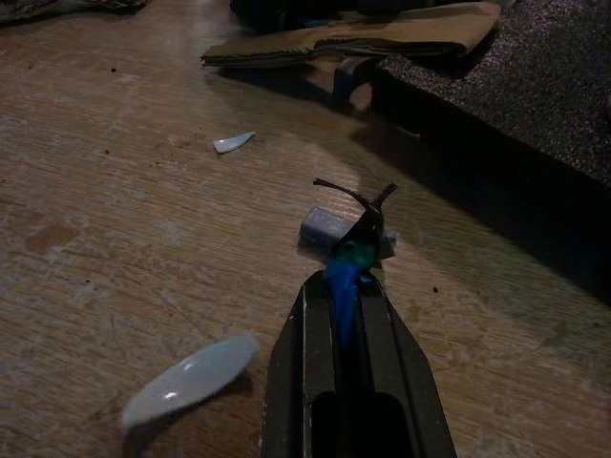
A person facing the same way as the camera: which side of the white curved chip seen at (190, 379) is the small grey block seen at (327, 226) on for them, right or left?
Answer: right
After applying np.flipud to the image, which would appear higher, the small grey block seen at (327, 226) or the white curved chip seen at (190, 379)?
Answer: the white curved chip
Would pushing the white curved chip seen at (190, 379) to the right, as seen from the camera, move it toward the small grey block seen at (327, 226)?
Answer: yes
